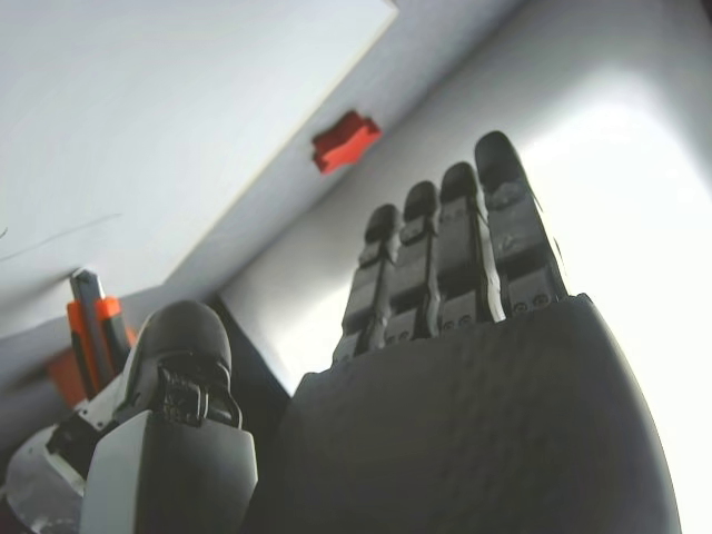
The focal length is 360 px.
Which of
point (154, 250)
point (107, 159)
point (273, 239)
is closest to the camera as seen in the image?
point (107, 159)

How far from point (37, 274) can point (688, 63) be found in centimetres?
50.0

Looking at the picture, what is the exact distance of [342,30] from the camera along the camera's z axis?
18.0 cm

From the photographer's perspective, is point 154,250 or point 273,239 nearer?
point 154,250

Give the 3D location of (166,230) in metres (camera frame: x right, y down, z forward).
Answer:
(-0.147, -0.037, 0.251)

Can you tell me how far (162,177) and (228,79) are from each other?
6.9 cm

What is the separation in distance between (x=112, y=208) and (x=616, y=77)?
1.291 ft

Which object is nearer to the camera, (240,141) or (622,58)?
(240,141)

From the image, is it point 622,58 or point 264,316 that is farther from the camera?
point 264,316

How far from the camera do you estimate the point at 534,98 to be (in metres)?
0.334

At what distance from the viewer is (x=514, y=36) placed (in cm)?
32.5

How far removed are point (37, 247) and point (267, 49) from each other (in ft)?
0.492

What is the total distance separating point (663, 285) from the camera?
1.174ft

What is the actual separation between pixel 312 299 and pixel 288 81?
30.4 centimetres

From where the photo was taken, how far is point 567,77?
0.324 metres

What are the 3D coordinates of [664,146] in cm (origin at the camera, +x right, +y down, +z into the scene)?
(25.4, -12.4, 32.4)

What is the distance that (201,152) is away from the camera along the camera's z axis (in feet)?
0.644

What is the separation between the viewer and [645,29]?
0.986 ft

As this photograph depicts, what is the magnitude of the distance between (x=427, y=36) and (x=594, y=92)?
0.176 m

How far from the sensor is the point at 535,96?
333mm

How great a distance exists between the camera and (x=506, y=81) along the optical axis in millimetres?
335

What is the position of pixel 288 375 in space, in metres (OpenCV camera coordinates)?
(-0.128, 0.127, 0.509)

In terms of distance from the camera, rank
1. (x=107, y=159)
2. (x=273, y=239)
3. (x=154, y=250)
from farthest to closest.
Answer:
1. (x=273, y=239)
2. (x=154, y=250)
3. (x=107, y=159)
